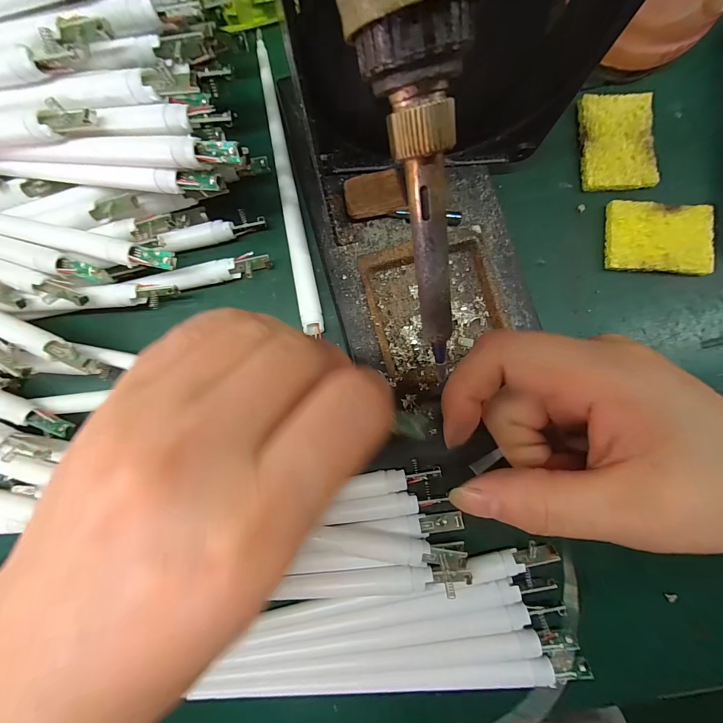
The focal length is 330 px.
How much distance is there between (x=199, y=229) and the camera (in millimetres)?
180

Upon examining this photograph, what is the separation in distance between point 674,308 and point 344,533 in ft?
0.713

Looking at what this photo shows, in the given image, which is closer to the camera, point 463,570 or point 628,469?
point 628,469

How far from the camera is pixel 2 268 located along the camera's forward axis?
0.162 meters

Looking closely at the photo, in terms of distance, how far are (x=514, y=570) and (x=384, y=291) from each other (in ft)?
0.509

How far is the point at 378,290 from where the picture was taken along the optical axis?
0.613 ft

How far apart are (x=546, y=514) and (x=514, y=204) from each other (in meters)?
0.169

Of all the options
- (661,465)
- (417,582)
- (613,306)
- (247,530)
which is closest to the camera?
(247,530)

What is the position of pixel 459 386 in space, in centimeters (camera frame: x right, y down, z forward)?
(3.6, 0.9, 12.4)

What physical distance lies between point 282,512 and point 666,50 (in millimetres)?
298

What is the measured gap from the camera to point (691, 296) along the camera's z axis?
19.0 centimetres

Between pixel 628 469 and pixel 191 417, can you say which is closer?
pixel 191 417

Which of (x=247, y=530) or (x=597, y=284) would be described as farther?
(x=597, y=284)

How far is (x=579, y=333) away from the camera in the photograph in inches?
7.38

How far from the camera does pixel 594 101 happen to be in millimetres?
193

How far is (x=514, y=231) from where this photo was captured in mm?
194

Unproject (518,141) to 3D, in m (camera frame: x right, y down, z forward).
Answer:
(0.081, -0.114, 0.173)

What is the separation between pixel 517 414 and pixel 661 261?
138mm

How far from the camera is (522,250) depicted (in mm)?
192

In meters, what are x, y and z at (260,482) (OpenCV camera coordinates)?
(-0.022, 0.027, 0.073)

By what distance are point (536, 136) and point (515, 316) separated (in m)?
0.091

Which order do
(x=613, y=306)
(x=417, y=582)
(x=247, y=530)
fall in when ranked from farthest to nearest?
(x=613, y=306), (x=417, y=582), (x=247, y=530)

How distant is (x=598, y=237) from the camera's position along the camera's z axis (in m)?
0.193
